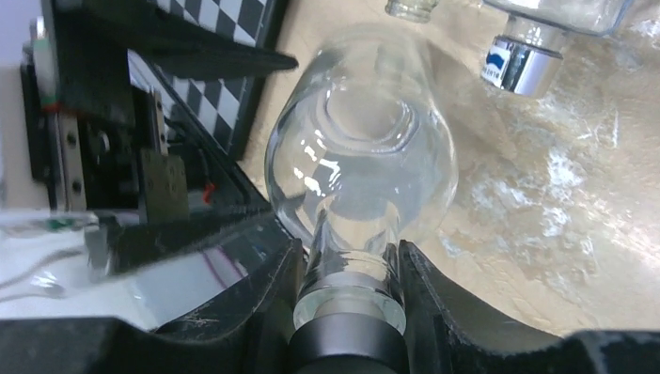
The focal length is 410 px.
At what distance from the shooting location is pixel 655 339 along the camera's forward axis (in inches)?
1.21

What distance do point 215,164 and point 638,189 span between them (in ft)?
1.445

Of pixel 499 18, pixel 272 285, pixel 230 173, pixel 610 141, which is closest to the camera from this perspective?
pixel 272 285

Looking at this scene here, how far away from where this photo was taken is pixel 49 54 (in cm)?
16.9

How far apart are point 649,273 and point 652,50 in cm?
12.3

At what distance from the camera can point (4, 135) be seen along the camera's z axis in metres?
0.148

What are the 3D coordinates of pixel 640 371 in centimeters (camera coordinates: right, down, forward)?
(2.4, 1.4, 2.9)

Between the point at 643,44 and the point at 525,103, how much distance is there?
2.63 inches

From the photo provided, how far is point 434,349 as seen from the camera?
0.251 ft

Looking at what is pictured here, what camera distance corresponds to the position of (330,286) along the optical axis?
109 millimetres

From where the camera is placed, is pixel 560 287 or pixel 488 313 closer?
pixel 488 313

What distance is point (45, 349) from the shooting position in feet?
0.108

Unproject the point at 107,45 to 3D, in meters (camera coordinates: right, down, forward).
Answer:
(-0.104, -0.066, 0.198)

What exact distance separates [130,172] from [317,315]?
6.21 inches

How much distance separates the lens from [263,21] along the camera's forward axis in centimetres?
39.1

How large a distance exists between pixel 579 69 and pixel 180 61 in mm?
224

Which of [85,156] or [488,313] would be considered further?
[85,156]

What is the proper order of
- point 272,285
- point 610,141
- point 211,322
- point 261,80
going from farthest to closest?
point 261,80 → point 610,141 → point 272,285 → point 211,322

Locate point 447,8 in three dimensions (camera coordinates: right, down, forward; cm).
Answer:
(8.1, -12.2, 27.8)

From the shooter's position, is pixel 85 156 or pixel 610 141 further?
pixel 610 141

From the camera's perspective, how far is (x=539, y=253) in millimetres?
263

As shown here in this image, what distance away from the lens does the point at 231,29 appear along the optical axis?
431 millimetres

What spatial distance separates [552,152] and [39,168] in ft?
0.872
